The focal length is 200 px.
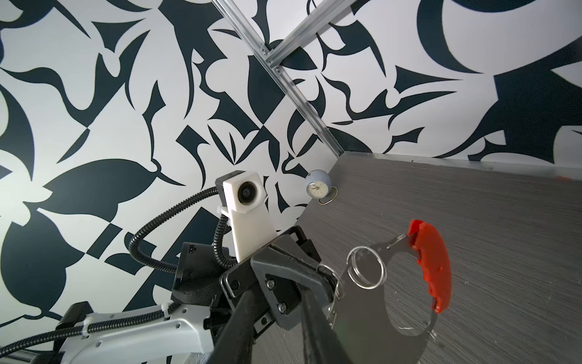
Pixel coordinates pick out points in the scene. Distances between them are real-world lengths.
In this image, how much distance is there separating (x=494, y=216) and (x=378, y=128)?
322 mm

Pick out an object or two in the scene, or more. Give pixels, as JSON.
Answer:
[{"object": "small ring", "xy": [365, 271]}]

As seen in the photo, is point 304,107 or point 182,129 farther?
point 304,107

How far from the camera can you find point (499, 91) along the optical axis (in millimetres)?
335

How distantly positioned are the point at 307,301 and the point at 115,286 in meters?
0.745

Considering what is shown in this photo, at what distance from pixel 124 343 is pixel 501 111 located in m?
0.671

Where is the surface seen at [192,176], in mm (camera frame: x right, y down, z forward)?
(-264, -22, 632)

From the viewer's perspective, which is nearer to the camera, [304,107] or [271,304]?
[271,304]

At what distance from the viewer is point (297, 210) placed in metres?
0.824

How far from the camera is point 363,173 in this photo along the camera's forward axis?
0.646 m

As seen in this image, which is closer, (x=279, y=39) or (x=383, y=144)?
(x=279, y=39)

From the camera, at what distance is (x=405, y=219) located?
0.472 metres

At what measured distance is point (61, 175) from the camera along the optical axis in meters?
0.501

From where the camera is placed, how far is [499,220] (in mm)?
354

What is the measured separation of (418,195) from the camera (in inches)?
18.90

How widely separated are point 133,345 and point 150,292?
445 mm

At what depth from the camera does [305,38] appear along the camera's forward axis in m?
0.467

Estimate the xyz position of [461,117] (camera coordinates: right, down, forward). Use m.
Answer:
(0.369, -0.126, 0.408)
